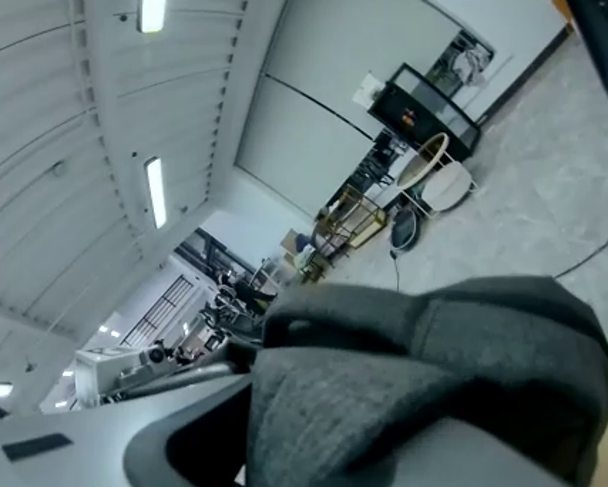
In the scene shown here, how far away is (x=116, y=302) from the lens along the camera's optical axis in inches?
98.13

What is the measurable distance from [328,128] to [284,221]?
1.822m

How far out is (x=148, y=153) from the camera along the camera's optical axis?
207.6 centimetres

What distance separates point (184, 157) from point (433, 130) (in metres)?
3.090

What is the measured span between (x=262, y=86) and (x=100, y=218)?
269.9cm

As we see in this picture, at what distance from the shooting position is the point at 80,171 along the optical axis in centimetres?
130.8

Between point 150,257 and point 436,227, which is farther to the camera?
point 150,257

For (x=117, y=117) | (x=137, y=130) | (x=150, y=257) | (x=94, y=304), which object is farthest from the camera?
(x=150, y=257)

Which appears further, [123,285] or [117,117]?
[123,285]

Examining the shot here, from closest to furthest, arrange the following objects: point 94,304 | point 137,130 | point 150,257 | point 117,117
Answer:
point 117,117
point 137,130
point 94,304
point 150,257

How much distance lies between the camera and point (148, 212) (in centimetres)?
253.8

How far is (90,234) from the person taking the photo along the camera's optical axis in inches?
68.81

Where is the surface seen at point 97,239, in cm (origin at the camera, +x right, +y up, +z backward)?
(-244.2, 12.8, -189.7)

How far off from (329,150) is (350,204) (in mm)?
812

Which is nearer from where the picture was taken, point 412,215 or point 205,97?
point 412,215

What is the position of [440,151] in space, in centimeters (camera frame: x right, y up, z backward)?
(95.3, 65.0, -137.9)

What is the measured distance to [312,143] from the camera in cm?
301.9

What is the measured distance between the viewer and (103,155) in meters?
1.479

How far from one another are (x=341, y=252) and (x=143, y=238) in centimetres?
324.8

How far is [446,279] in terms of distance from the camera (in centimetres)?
121.5

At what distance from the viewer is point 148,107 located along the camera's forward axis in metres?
1.696

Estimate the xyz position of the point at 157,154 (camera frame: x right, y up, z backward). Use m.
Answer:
(-1.748, 1.159, -2.226)

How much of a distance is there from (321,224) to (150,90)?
2.960 m
